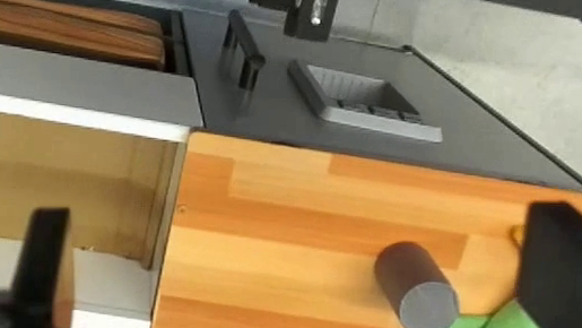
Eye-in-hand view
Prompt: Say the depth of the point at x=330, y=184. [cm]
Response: ~65.6 cm

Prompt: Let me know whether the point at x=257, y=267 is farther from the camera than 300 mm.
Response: Yes

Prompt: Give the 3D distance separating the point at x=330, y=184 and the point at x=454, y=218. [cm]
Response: ~10.0 cm

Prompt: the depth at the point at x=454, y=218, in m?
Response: ~0.671 m

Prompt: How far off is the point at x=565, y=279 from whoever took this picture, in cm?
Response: ~15.5 cm

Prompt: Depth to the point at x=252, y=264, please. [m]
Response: ~0.672 m

